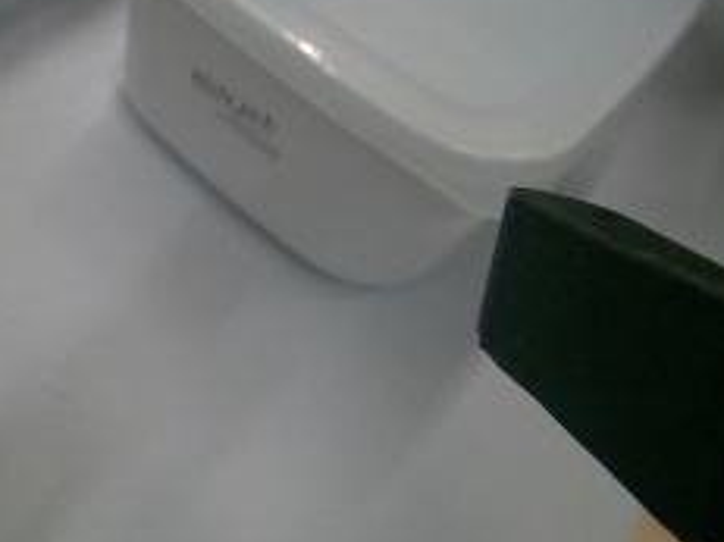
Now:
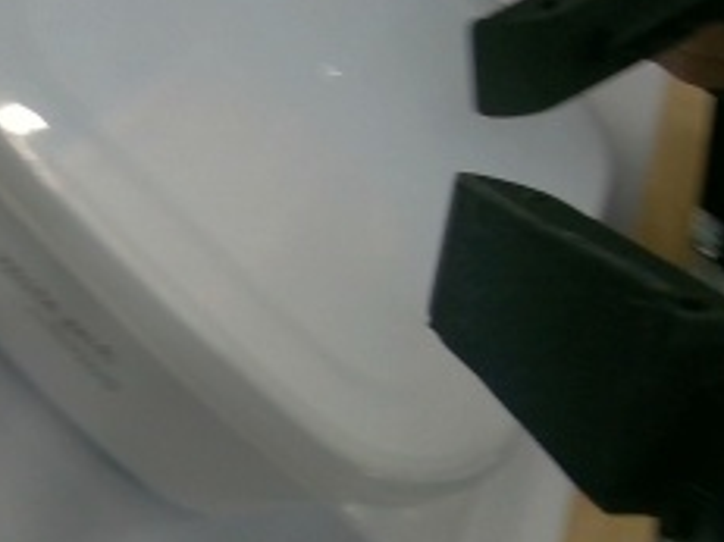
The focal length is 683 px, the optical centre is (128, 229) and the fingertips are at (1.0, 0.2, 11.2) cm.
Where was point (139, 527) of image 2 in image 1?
[309, 306]
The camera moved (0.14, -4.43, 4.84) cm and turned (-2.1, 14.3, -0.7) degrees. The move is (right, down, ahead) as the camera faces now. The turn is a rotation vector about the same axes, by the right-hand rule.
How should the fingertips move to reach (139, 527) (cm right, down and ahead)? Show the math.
Match in image 1: (309, 306)
Lens distortion: small
Without the rotation = (309, 306) rotated by (2.1, -14.3, 0.7) degrees = (133, 280)
Shift in y = 280 - 527 = -247 px
Pixels from centre = 280 - 229 = 51 px
Depth = (focal length * move down - pixels from centre * move ahead) / shift = (683 * (-4.43) - 51 * 4.84) / (-247) = (-3025.69 - 246.84) / (-247) = -3272.53 / (-247) = 13.2 cm
Right of the camera = (x - centre x) * depth / focal length = (139 - 128) * 13.2 / 683 = 0.2 cm
Down from the camera = (y - centre y) * depth / focal length = (527 - 229) * 13.2 / 683 = 5.8 cm
Offset = (right, down, depth) - fingertips = (0.2, 5.8, 13.2) - (1.0, 0.2, 11.2) = (-0.8, 5.6, 2.0) cm
Between the fingers? no
